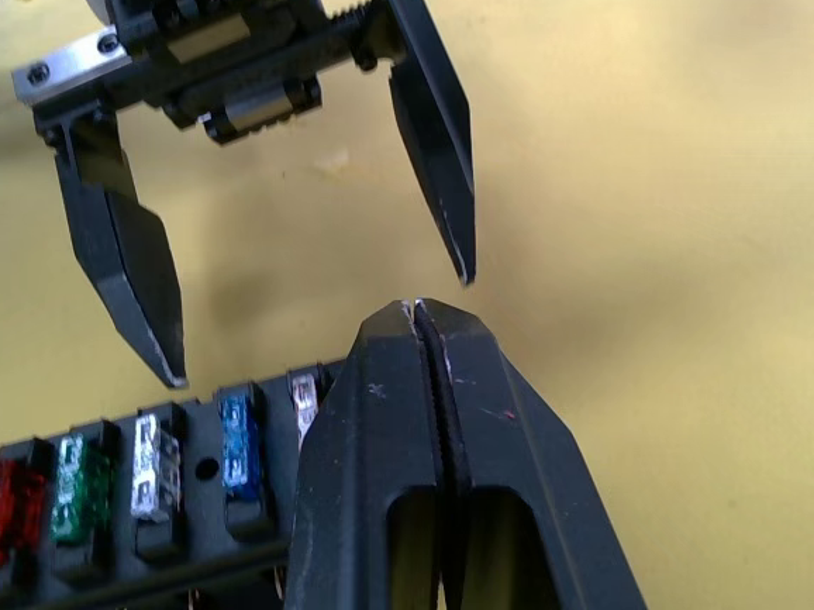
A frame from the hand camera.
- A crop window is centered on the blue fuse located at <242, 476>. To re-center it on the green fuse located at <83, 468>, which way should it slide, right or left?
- left
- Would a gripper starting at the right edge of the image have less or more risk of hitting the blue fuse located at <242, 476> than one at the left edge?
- less
